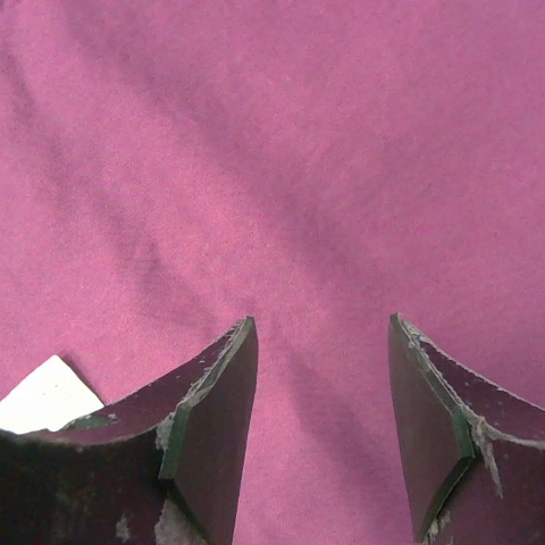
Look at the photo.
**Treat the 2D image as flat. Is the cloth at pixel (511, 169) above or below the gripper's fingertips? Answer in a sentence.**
The cloth at pixel (511, 169) appears above the gripper's fingertips in the 2D image.

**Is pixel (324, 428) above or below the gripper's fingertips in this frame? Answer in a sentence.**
Pixel (324, 428) appears below the gripper's fingertips in the frame.

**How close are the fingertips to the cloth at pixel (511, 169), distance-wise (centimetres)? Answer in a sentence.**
Right now, the cloth is 11.4 centimetres from the gripper tips.

